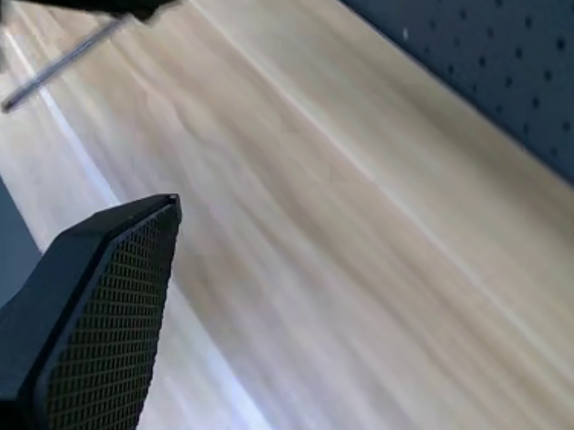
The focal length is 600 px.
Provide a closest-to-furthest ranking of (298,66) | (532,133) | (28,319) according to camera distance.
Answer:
(28,319)
(532,133)
(298,66)

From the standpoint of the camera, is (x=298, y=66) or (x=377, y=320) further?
(x=298, y=66)

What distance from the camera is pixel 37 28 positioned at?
47.1cm

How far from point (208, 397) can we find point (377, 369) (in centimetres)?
8.6

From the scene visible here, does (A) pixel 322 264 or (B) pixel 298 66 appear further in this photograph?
(B) pixel 298 66

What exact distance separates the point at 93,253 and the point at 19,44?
446mm

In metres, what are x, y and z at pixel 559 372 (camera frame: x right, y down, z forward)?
(0.140, 0.081, 0.309)

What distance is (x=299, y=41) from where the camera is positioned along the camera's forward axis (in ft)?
1.50

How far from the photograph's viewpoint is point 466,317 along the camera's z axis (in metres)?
0.33

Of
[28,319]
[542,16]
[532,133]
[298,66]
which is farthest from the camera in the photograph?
[298,66]

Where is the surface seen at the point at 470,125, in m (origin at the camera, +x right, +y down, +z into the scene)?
(0.126, -0.061, 0.403)

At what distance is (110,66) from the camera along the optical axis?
1.463 ft

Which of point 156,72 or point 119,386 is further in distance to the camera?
point 156,72

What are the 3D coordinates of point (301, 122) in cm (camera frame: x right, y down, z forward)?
(1.0, -6.3, 40.9)

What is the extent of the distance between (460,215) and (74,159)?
249 mm

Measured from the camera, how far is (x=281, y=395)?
1.014 ft

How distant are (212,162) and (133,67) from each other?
113 millimetres

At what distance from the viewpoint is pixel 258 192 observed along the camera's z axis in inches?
14.85

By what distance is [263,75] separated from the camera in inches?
17.23

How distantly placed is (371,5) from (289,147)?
0.15m

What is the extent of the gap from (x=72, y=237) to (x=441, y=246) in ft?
0.97

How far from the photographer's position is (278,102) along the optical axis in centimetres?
42.1

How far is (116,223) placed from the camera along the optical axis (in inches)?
3.36
